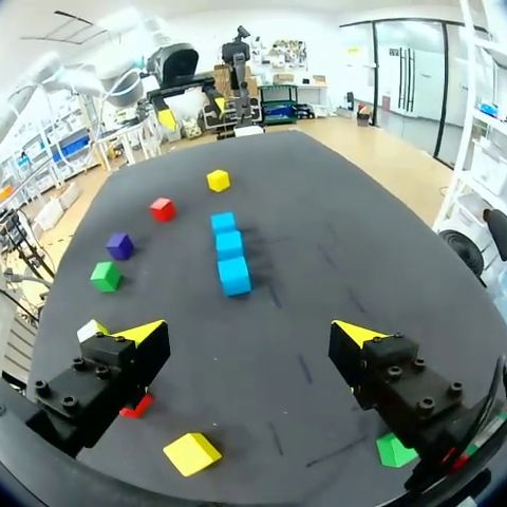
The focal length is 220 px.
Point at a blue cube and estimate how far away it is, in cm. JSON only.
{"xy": [232, 269], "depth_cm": 23.8}
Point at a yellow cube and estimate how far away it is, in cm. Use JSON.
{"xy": [219, 179], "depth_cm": 41.1}
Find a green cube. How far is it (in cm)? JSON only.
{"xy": [106, 277], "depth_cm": 24.7}
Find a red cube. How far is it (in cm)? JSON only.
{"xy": [162, 208], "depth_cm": 35.1}
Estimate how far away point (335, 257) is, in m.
0.277
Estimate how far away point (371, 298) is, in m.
0.226
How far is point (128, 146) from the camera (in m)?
2.417
